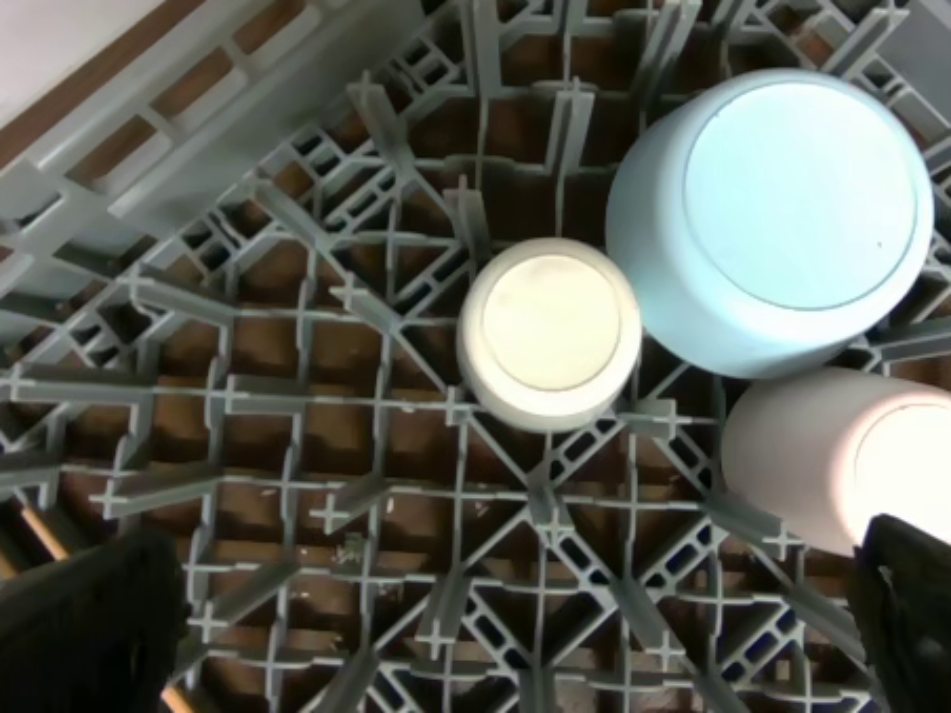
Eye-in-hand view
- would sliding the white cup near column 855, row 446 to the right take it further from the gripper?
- Yes.
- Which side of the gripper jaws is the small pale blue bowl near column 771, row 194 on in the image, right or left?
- Right.
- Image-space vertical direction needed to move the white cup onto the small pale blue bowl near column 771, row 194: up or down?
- Up.
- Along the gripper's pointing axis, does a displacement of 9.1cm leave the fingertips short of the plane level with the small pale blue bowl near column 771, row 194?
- Yes.
